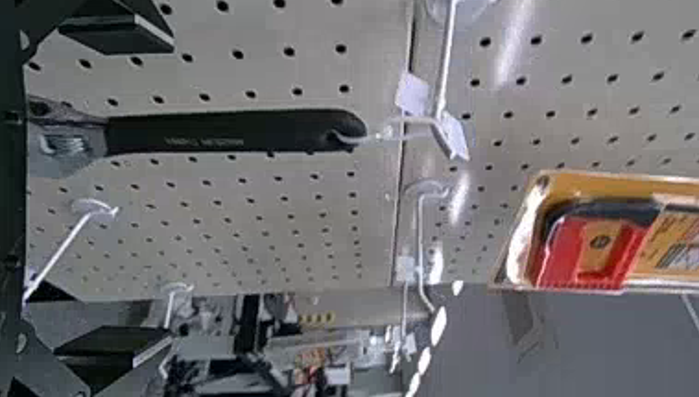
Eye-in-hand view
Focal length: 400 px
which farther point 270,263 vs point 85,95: point 270,263
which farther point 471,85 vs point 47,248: point 47,248
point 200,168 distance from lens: 31.0 centimeters
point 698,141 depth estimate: 29.6 centimeters
